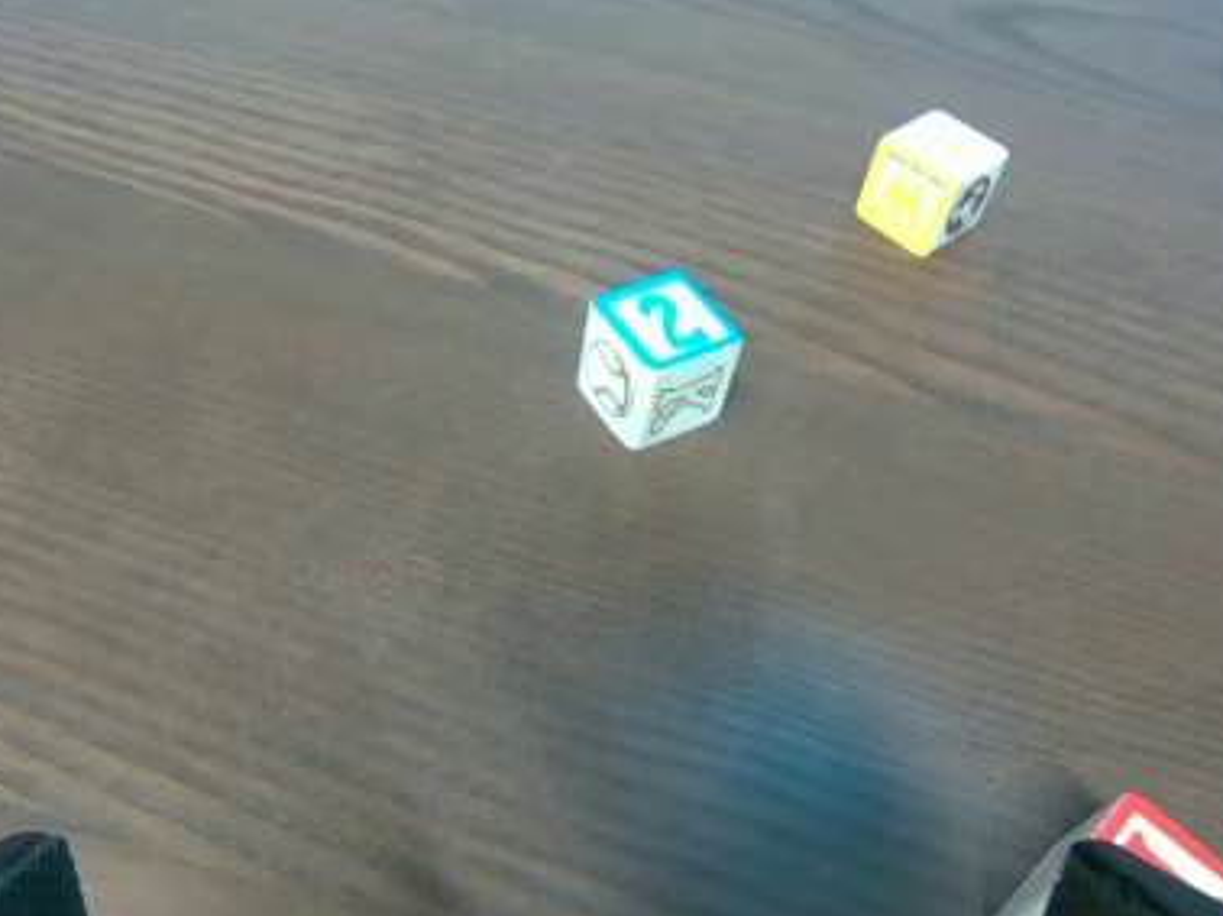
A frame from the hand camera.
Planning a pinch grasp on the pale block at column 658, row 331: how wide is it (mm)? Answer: ~44 mm.
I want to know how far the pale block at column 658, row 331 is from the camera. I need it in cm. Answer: ~26.0 cm.
